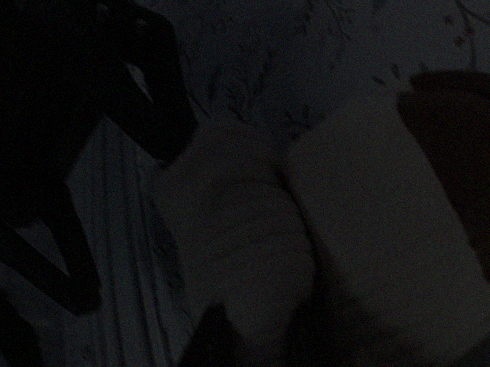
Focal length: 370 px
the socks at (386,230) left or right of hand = right
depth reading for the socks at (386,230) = 3 inches
